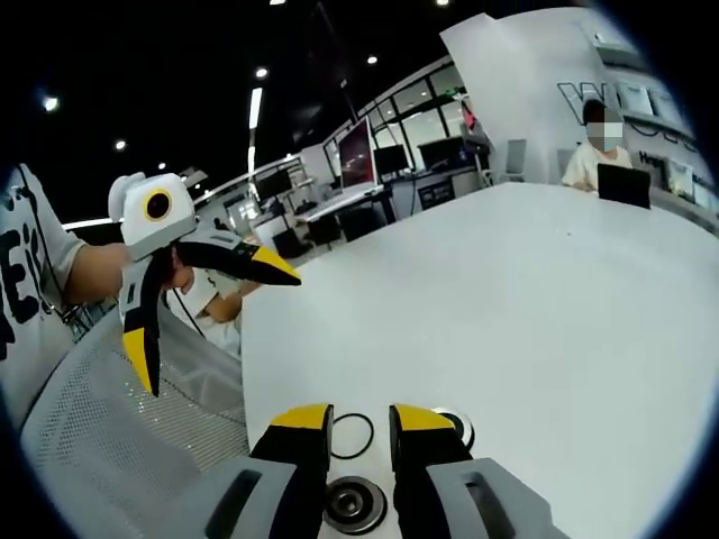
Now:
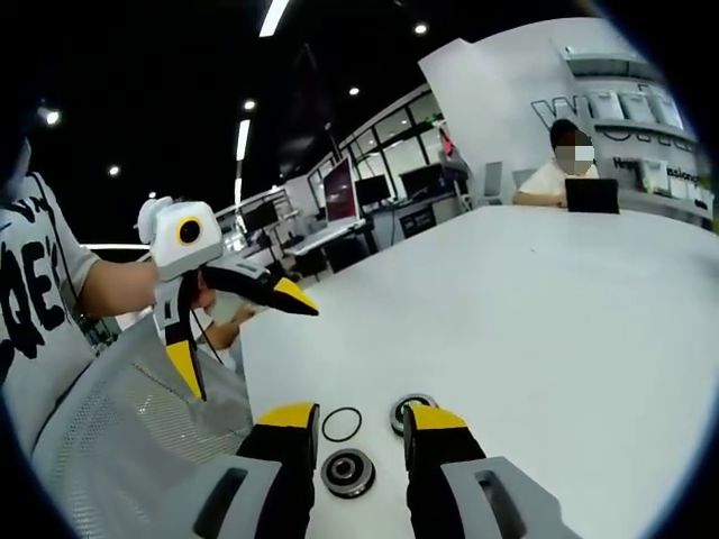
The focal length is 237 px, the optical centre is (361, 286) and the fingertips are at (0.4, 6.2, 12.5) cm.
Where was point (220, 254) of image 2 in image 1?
[194, 228]
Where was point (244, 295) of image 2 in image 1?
[222, 270]
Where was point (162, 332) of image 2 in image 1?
[123, 318]
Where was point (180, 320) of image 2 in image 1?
[141, 305]
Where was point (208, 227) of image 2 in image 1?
[178, 199]
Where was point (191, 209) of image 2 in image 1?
[159, 181]
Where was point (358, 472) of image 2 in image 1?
[367, 509]
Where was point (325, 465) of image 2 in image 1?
[328, 492]
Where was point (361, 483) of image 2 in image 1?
[370, 522]
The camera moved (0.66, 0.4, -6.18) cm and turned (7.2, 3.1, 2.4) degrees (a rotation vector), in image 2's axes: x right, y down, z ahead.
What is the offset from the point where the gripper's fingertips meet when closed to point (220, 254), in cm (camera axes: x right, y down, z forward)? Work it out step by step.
Match in image 1: (194, 228)
Lens distortion: too large to triangulate
Depth by eye ≈ 22.8 cm
Right of the camera ≈ -15.6 cm
Down from the camera ≈ -3.6 cm
Offset = (right, down, depth) - fingertips = (-15.6, -3.6, 22.8) - (0.4, 6.2, 12.5) = (-16.0, -9.8, 10.3) cm
Between the fingers? no
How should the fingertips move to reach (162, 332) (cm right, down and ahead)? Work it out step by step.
Match in image 1: (123, 318)
Lens distortion: too large to triangulate
Depth by eye ≈ 14.1 cm
Right of the camera ≈ -16.4 cm
Down from the camera ≈ 3.8 cm
Offset = (right, down, depth) - fingertips = (-16.4, 3.8, 14.1) - (0.4, 6.2, 12.5) = (-16.8, -2.4, 1.6) cm
Between the fingers? no
